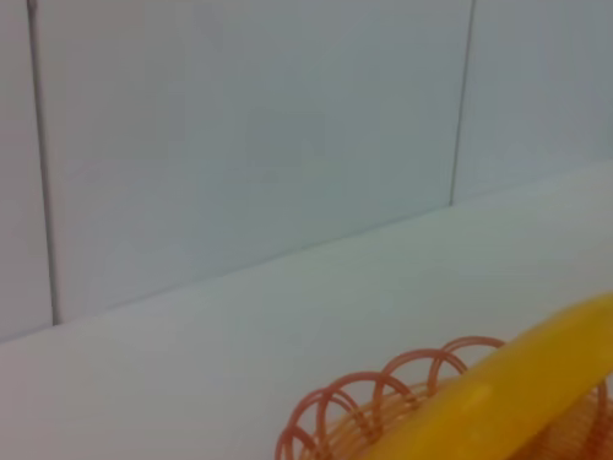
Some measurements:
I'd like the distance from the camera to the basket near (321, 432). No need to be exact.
I'd estimate 0.29 metres.
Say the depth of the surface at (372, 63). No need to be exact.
Its depth is about 0.56 metres.
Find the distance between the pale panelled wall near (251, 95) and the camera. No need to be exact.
Around 0.49 metres.
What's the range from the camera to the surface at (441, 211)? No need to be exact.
Its depth is about 0.69 metres.
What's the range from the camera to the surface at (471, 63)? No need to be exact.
Somewhere near 0.65 metres.
